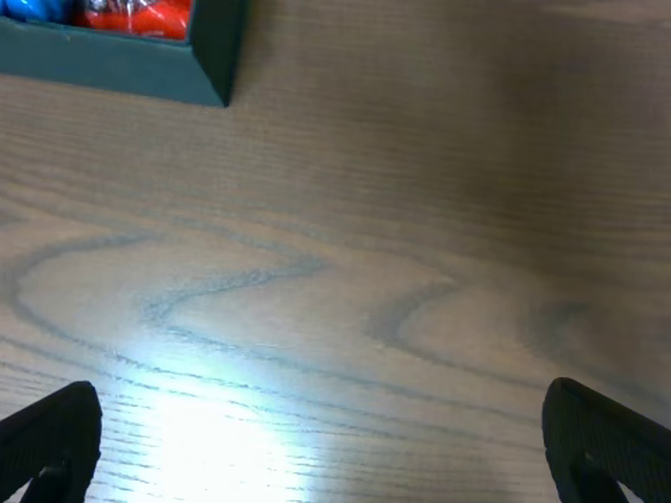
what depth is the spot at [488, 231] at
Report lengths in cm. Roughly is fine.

In this image, the depth of the spot at [488, 231] is roughly 28cm.

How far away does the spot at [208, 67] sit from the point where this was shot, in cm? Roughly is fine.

The spot at [208, 67] has a depth from the camera of 23cm.

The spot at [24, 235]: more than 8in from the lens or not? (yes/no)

Yes

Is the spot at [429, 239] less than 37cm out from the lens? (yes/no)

Yes

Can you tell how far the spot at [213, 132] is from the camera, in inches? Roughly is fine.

In camera coordinates, the spot at [213, 132] has a depth of 11in.

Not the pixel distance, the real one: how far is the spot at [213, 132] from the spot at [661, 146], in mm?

Taking depth into account, the spot at [213, 132] and the spot at [661, 146] are 277mm apart.

